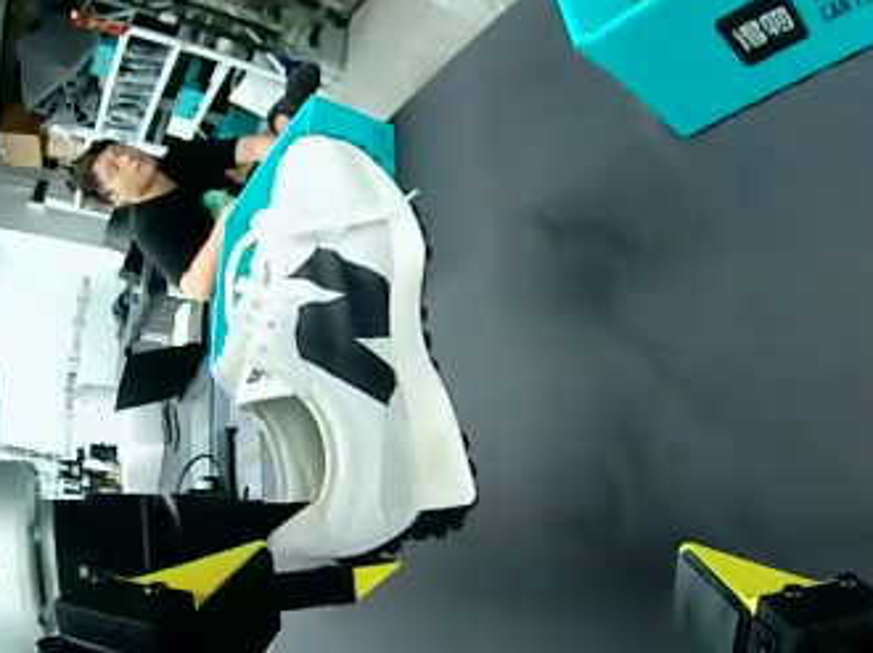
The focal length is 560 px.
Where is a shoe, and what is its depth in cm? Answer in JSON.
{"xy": [326, 363], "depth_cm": 29.4}
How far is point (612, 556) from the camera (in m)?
0.405
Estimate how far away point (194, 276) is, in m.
1.451
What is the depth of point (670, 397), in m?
0.391
